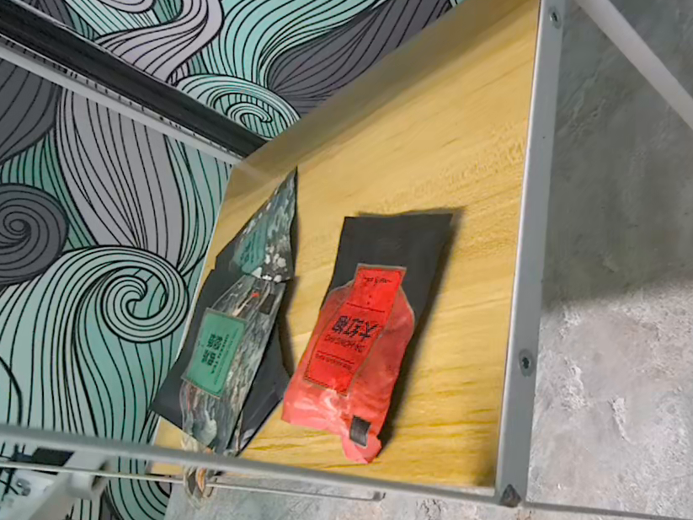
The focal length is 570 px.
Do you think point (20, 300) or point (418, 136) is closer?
point (418, 136)

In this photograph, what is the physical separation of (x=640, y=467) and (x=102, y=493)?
0.700 m

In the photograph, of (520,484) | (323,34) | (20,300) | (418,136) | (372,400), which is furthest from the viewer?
(20,300)

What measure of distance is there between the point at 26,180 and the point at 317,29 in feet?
1.275

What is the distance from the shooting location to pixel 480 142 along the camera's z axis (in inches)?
8.24

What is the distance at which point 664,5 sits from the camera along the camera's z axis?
1.166ft

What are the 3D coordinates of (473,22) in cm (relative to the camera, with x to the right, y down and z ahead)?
(5.5, -9.5, 24.5)

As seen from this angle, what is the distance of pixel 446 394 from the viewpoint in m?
0.180

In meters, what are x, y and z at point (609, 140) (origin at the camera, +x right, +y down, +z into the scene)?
(0.175, -0.078, 0.358)

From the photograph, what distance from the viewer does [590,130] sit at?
375mm

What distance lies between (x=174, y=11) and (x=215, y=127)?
18.8 cm

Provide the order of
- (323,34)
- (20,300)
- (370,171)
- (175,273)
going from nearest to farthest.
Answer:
1. (370,171)
2. (323,34)
3. (20,300)
4. (175,273)

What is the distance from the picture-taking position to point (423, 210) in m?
0.226

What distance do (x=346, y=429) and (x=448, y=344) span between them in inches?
1.91

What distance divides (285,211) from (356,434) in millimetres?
156

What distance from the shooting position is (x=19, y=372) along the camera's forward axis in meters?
0.793

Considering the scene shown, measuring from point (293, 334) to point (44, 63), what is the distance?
70.9 centimetres

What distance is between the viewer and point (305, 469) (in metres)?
0.225

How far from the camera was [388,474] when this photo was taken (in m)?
0.190

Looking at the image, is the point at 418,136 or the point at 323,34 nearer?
the point at 418,136

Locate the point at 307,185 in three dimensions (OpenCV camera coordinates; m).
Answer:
(-0.017, -0.037, 0.330)

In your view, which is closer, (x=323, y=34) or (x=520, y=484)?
(x=520, y=484)

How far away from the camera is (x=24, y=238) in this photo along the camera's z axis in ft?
2.698
